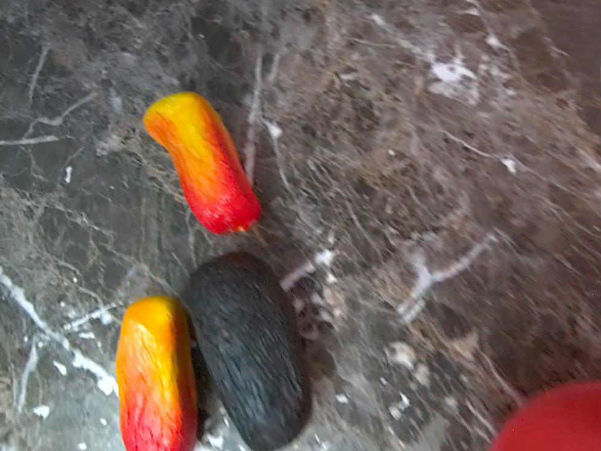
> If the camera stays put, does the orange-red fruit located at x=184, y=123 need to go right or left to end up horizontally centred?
right
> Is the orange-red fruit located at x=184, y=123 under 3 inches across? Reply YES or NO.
YES
